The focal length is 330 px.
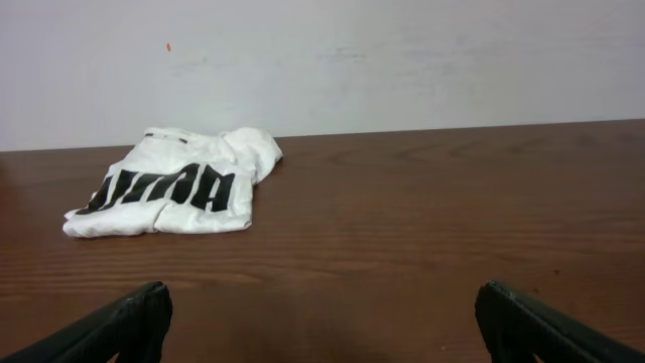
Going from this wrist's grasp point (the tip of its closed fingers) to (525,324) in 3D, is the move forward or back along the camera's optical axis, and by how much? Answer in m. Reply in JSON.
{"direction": "back", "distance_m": 0.022}

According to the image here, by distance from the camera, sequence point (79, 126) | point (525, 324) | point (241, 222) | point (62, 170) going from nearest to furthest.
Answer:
point (525, 324) → point (241, 222) → point (62, 170) → point (79, 126)

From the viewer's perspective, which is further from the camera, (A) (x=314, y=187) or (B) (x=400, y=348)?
(A) (x=314, y=187)

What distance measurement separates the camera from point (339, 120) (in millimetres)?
607

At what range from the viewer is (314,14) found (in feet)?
1.69

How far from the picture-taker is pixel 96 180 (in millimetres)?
492

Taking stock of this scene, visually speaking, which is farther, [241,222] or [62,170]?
[62,170]

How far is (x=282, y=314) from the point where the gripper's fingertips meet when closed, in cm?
21.1

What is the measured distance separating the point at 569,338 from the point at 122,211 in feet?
1.36

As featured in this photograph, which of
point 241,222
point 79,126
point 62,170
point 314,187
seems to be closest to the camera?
point 241,222

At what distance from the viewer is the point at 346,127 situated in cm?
61.5

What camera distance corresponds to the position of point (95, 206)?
39.9cm

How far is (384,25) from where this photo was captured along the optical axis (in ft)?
1.73

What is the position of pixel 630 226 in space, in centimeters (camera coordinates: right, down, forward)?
(35.2, 5.1, 37.3)

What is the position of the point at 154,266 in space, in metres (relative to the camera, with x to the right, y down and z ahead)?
(-0.176, 0.087, 0.337)

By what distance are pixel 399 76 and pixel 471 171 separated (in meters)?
0.21

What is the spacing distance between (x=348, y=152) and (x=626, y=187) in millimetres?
392

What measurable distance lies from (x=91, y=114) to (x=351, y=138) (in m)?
0.46

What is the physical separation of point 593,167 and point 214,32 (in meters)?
0.62

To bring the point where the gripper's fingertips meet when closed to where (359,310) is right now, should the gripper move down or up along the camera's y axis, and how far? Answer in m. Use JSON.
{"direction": "down", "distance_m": 0.078}

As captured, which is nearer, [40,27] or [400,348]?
[400,348]

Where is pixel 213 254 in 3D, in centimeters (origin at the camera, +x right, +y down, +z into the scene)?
(-12.0, 7.8, 35.2)

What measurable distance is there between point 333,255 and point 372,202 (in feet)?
0.36

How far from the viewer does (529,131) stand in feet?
1.98

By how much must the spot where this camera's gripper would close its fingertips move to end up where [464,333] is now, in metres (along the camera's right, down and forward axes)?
(0.114, 0.089, 0.170)

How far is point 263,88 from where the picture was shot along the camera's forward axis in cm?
57.0

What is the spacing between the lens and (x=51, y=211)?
427 mm
